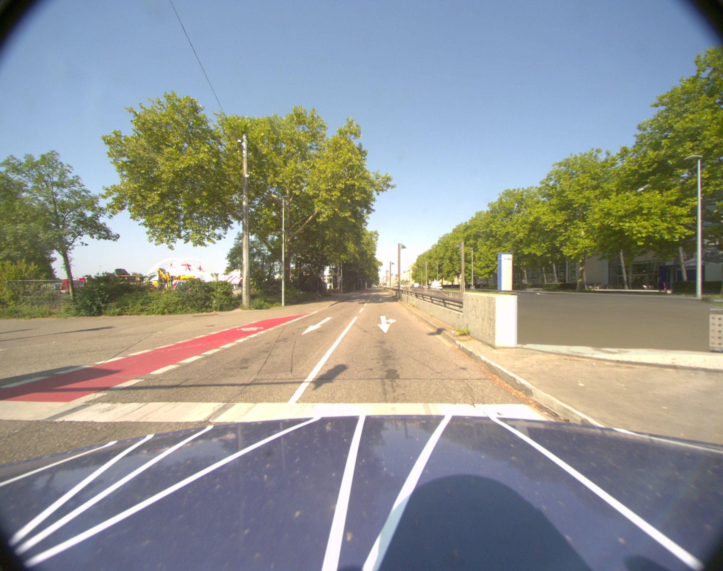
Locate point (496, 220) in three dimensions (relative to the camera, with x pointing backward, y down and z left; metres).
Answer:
(-41.23, -10.93, -21.68)

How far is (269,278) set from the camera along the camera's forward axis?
20735 millimetres

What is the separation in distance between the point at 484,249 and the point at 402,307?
31.2 m

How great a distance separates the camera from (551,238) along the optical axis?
29.0m

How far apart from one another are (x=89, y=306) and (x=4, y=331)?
10.1 feet

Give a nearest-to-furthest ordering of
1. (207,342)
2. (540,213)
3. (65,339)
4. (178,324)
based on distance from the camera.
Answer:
(207,342)
(65,339)
(178,324)
(540,213)

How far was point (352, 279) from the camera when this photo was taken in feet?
249

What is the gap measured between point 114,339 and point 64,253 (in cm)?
709

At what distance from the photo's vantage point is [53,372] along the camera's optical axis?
5.54m

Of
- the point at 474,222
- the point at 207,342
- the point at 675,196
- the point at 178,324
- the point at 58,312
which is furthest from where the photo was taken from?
the point at 474,222

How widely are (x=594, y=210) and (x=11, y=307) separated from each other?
40195 mm

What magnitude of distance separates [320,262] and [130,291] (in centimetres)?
2033

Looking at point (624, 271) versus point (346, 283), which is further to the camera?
point (346, 283)

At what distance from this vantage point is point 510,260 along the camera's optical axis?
124 feet

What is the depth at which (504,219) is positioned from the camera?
140 feet

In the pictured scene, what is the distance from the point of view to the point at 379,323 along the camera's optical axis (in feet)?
37.2

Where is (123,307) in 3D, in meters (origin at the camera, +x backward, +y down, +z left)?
(-14.21, 1.10, 13.37)

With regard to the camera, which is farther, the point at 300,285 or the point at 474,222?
the point at 474,222

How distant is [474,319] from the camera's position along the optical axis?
236 inches

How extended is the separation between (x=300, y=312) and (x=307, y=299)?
8.58 meters

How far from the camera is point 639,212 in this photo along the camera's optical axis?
60.1ft

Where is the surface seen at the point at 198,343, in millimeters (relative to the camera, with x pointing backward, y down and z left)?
(-8201, 1772, 5301)

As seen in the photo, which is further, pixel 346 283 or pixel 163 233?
pixel 346 283
